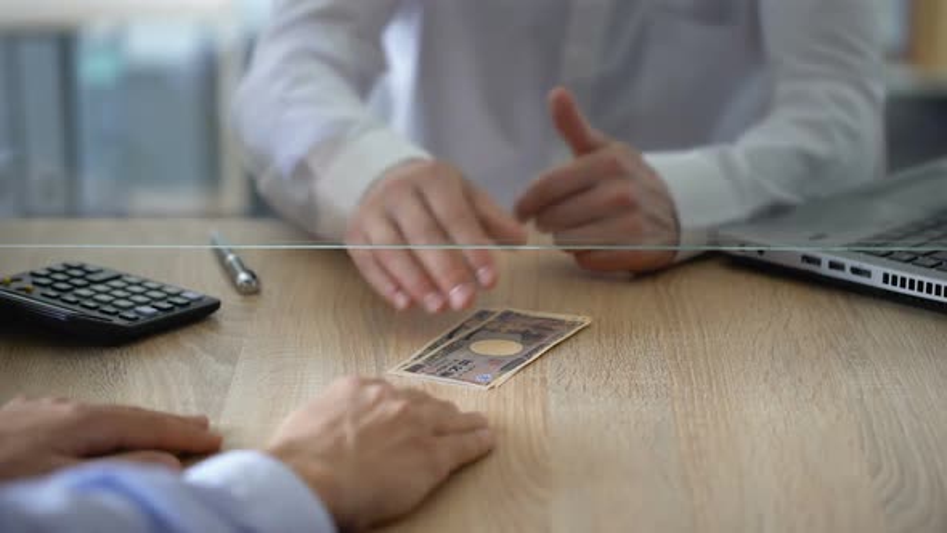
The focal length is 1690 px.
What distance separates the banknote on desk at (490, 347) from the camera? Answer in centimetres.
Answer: The depth of the banknote on desk at (490, 347) is 131.7 cm.
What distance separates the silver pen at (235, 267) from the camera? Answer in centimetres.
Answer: The depth of the silver pen at (235, 267) is 146.8 cm.
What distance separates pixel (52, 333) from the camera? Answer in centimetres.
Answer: The depth of pixel (52, 333) is 132.9 cm.
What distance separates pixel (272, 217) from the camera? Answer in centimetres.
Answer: The depth of pixel (272, 217) is 155.5 cm.
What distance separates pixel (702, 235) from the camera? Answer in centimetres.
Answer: The depth of pixel (702, 235) is 151.4 cm.
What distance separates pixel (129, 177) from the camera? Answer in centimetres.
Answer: The depth of pixel (129, 177) is 157.4 cm.
